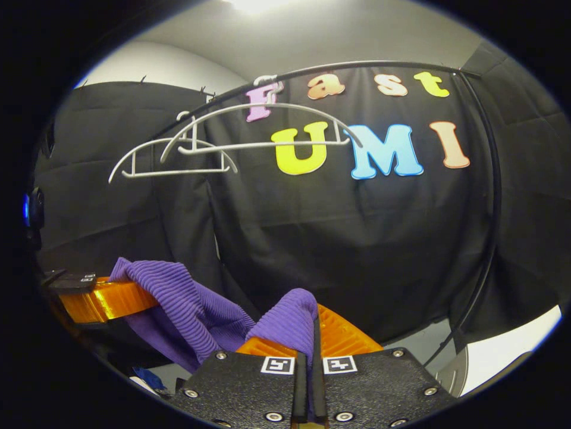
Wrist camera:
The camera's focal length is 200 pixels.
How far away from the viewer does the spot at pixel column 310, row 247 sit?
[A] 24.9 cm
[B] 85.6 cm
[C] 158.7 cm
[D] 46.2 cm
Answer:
B
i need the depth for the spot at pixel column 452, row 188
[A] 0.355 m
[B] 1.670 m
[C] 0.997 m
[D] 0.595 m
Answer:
D
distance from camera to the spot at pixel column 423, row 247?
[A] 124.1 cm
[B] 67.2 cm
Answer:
B
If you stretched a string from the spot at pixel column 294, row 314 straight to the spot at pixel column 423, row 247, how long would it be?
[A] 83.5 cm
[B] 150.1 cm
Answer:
A
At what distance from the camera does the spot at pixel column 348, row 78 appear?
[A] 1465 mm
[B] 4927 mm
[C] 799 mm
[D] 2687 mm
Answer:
C
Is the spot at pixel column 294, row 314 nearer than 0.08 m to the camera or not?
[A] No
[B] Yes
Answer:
A
